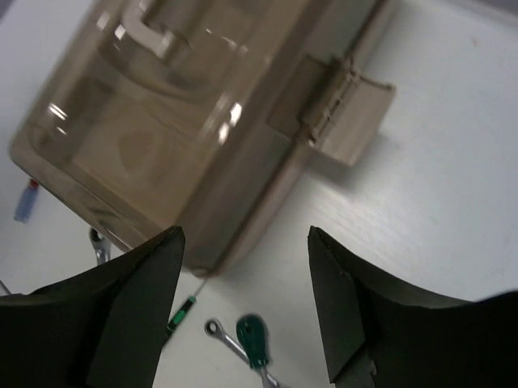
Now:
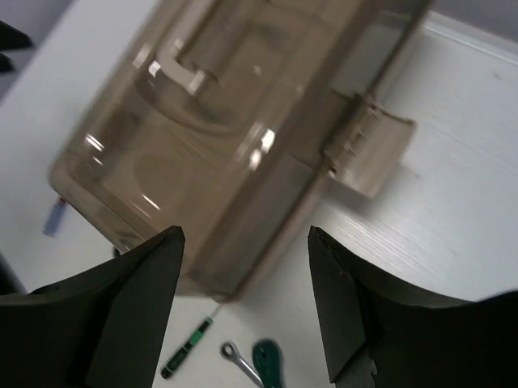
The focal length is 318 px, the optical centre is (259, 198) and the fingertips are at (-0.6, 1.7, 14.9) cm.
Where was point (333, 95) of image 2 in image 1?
[308, 61]
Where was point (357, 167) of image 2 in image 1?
[336, 136]
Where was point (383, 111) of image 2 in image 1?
[361, 76]
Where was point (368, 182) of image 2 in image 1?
[348, 151]
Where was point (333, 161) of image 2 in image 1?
[313, 129]
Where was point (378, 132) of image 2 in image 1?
[357, 98]
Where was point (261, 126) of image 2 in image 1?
[230, 97]
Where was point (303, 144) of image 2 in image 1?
[280, 111]
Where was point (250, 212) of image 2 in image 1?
[225, 184]
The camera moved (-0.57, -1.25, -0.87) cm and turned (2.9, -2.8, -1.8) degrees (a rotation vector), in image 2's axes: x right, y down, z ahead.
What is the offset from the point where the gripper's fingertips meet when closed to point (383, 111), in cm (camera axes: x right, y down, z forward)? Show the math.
In image 1: (361, 76)
Lens distortion: small
With the camera's turn undone = (361, 76) rotated by (-2.9, 2.8, 1.8) degrees = (380, 96)
Parallax in y = 96 − 111 = -15 px
Pixels from centre = 96 − 198 = -102 px
Depth = (focal length × move down − pixels from centre × move ahead) ÷ parallax = (318 × (-1.25) − (-102) × (-0.87)) ÷ (-15) = (-397.5 − 88.74) ÷ (-15) = -486.24 ÷ (-15) = 32.4 cm
Right of the camera ≈ 12.8 cm
Down from the camera ≈ -9.1 cm
Offset = (right, down, depth) − fingertips = (12.8, -9.1, 32.4) − (-0.6, 1.7, 14.9) = (13.4, -10.8, 17.5) cm
Would the fingertips close on that exact spot? no
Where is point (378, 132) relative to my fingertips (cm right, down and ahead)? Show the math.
In image 1: (357, 98)
Lens distortion: small
With the camera's turn undone = (357, 98) rotated by (-2.9, 2.8, 1.8) degrees = (376, 117)
Parallax in y = 117 − 132 = -15 px
Pixels from centre = 117 − 198 = -81 px
Depth = (focal length × move down − pixels from centre × move ahead) ÷ parallax = (318 × (-1.25) − (-81) × (-0.87)) ÷ (-15) = (-397.5 − 70.47) ÷ (-15) = -467.97 ÷ (-15) = 31.2 cm
Right of the camera ≈ 11.8 cm
Down from the camera ≈ -6.6 cm
Offset = (right, down, depth) − fingertips = (11.8, -6.6, 31.2) − (-0.6, 1.7, 14.9) = (12.4, -8.3, 16.3) cm
Would the fingertips close on that exact spot? no
